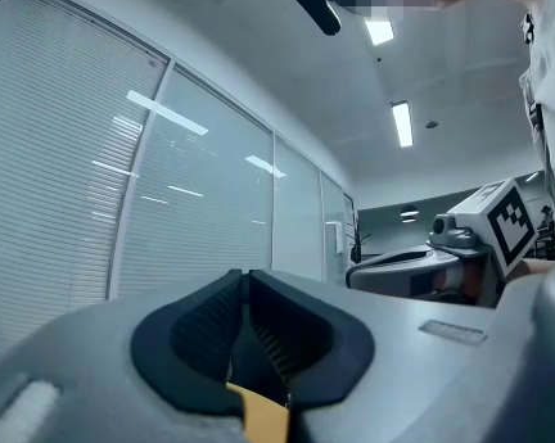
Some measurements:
Q: Between the spot at pixel column 303, row 177 and the spot at pixel column 161, row 177, which is at greater depth? Use a full sentence.
A: Of the pair the spot at pixel column 303, row 177 and the spot at pixel column 161, row 177, the one farther out is the spot at pixel column 303, row 177.
Q: distance from the spot at pixel column 303, row 177 to the spot at pixel column 177, row 157, in cm? No need to be exact. Use a full sentence.
A: The vector from the spot at pixel column 303, row 177 to the spot at pixel column 177, row 157 has a length of 154 centimetres.
Q: Could you estimate how far the spot at pixel column 177, row 157 is from the camera, in cm? No need to be exact. Use a full sentence.
A: The distance from the camera to the spot at pixel column 177, row 157 is 91 centimetres.
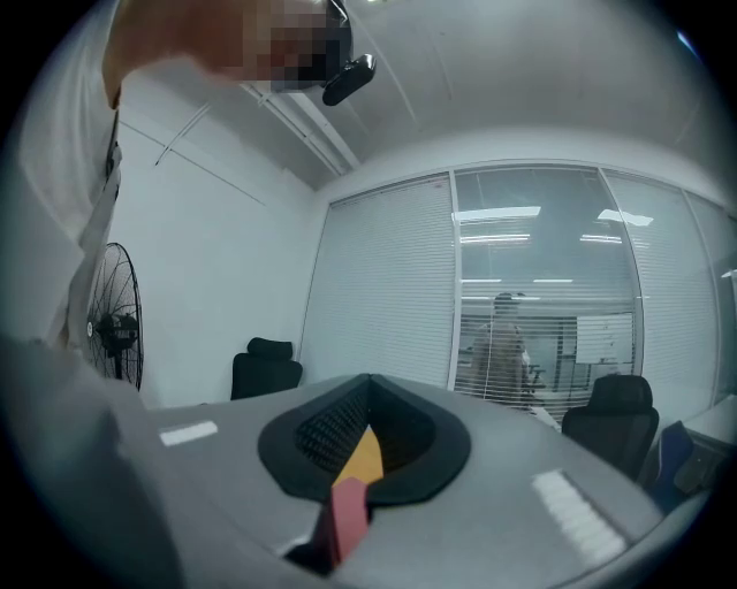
Q: Between the spot at pixel column 471, row 180 and the spot at pixel column 311, row 333, which is at greater depth? Use a full sentence.
A: Of the pair the spot at pixel column 471, row 180 and the spot at pixel column 311, row 333, the one farther out is the spot at pixel column 311, row 333.
Q: distance from the spot at pixel column 264, row 260 to the spot at pixel column 319, row 320, in cm? No need to be exact. Use a full sentence.
A: The vector from the spot at pixel column 264, row 260 to the spot at pixel column 319, row 320 has a length of 69 centimetres.
Q: Could you estimate how far the spot at pixel column 264, row 260 is from the camera, in cm? No need to be exact. Use a full sentence.
A: The distance from the camera to the spot at pixel column 264, row 260 is 130 centimetres.
